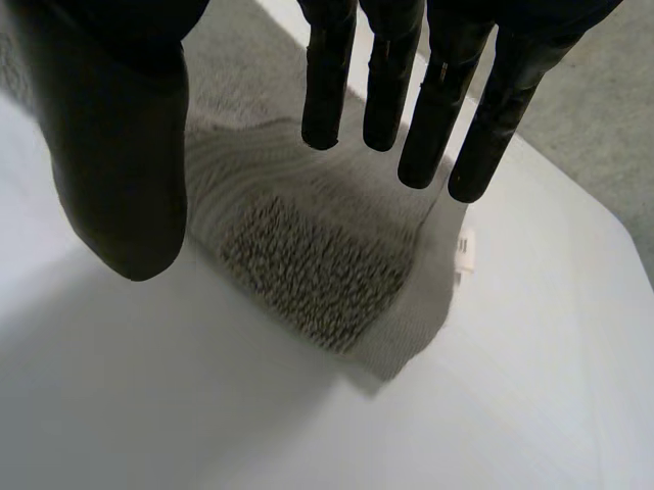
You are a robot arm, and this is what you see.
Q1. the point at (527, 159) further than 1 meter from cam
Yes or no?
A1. No

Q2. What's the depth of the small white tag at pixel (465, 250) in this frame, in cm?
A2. 26.4 centimeters

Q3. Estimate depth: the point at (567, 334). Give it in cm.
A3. 26.1 centimeters

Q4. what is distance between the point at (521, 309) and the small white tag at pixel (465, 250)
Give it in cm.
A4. 5.0 centimeters

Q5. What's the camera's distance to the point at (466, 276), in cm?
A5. 24.3 centimeters

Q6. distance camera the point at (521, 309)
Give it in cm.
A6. 25.0 centimeters

